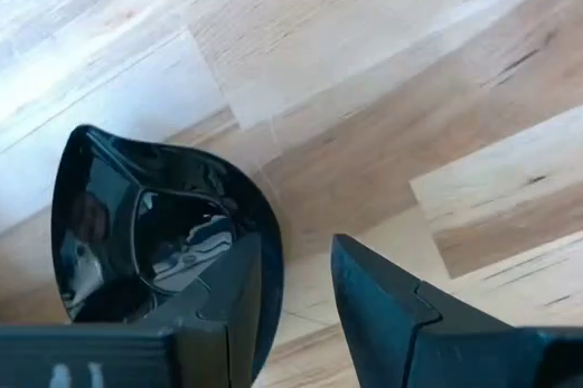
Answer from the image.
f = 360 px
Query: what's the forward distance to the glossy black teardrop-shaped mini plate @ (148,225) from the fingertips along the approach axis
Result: 0.6 in ahead.
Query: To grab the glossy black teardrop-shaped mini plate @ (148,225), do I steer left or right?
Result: Left, no doubt.
